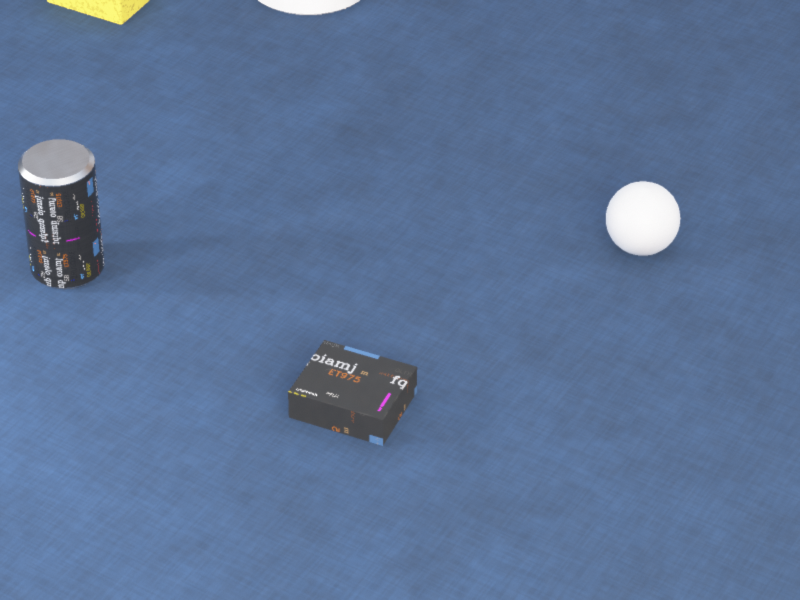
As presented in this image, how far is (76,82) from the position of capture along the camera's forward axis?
2.291 metres

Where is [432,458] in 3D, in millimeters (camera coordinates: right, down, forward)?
(27, 130, 1881)

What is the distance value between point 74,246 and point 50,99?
30.5 centimetres

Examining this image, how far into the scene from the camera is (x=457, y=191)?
215.8cm

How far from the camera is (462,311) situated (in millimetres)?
2024

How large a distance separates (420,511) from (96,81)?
0.679 m

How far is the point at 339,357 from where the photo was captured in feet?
6.331

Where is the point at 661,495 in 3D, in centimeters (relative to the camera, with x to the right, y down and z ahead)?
(21.0, 15.7, 185.0)

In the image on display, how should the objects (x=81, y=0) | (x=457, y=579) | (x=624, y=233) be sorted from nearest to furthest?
(x=457, y=579)
(x=624, y=233)
(x=81, y=0)

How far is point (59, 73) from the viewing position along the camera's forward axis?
7.555 feet

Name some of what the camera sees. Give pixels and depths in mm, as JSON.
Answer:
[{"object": "can", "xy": [61, 213], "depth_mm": 1984}]

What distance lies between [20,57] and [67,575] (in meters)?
0.724

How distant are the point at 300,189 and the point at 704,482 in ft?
1.694

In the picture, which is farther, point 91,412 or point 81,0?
point 81,0

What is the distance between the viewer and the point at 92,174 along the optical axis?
1.987 m

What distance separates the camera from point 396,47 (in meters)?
2.344

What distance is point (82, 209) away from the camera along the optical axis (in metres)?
1.992

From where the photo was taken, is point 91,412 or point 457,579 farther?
point 91,412
